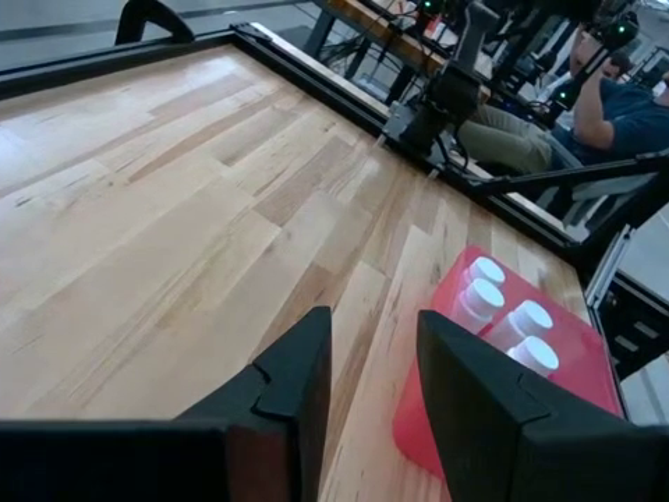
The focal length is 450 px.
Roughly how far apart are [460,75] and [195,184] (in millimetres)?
471

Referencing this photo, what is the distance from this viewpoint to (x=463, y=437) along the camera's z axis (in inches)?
3.01

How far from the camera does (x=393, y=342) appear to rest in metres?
0.431

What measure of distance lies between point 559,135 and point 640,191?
1.685m

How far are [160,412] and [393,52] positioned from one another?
1682 mm

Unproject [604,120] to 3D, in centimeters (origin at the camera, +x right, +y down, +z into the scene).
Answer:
(122.4, -59.1, 202.2)

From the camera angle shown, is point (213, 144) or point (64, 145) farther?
point (213, 144)

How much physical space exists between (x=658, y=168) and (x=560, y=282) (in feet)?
0.758

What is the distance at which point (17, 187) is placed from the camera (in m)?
0.353

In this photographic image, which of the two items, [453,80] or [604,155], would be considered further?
[604,155]

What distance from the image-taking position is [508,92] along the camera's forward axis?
2.236 metres

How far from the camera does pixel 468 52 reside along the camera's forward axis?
0.725m

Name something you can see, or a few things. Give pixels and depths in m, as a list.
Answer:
- basket (411, 426): 0.335 m
- person (629, 98): 2.033 m

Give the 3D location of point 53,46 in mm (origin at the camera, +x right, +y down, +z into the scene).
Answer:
(-1292, -939, 2074)

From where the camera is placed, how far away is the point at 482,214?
2.539ft

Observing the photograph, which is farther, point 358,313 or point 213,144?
point 213,144

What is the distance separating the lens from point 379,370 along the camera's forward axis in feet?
1.303

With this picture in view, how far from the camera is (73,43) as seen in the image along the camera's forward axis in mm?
2183
